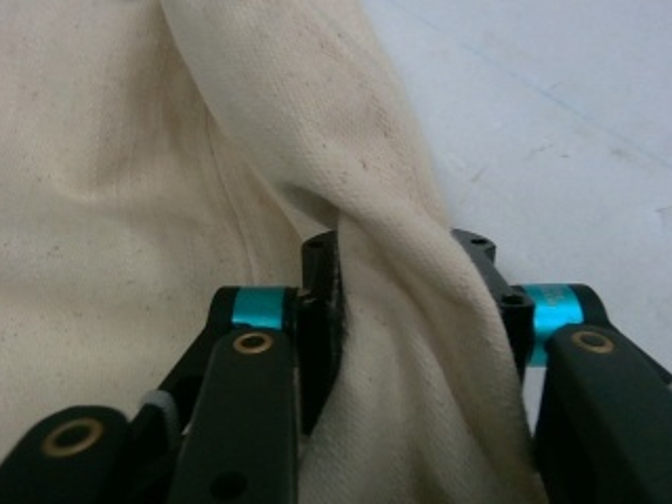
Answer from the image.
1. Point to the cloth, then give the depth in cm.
(395, 190), 9.2 cm
